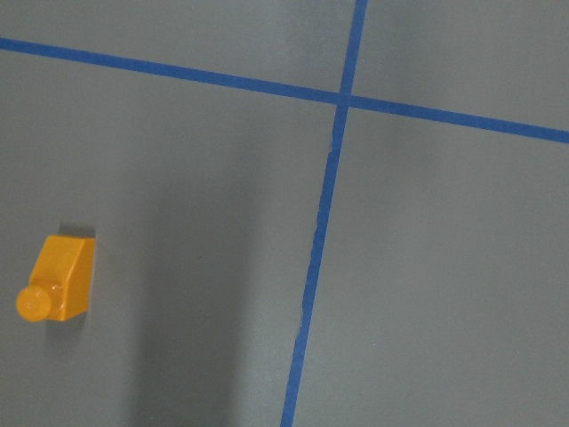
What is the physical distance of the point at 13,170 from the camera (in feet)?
1.171

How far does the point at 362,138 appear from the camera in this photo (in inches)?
13.95

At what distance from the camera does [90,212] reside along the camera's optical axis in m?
0.357

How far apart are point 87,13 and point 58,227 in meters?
0.188

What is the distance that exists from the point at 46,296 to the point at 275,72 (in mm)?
255

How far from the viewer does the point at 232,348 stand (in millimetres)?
356

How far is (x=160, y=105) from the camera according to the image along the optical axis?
1.168 feet

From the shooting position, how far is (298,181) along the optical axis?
0.355m

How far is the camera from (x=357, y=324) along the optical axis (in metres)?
0.355

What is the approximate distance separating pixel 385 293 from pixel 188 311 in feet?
0.559

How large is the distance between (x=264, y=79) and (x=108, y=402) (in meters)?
0.311

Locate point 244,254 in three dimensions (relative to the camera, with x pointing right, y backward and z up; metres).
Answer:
(-0.035, -0.355, -0.037)

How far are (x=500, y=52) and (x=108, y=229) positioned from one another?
0.371 m

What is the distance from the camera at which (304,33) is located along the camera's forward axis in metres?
0.355

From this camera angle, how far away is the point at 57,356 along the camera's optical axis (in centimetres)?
35.7

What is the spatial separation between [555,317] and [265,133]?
296 millimetres

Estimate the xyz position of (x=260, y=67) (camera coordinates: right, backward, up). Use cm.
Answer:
(-2.1, -35.5, 12.5)

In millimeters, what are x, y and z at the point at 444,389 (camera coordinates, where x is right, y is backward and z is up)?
(137, -354, -153)
